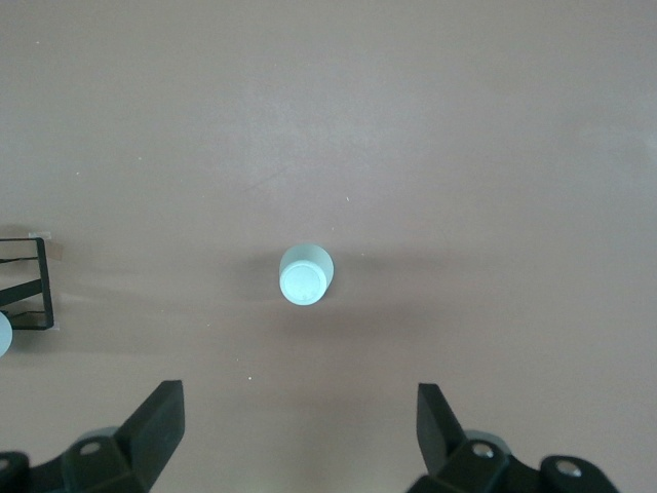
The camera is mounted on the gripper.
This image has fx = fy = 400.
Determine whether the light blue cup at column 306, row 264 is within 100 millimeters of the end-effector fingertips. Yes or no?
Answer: No
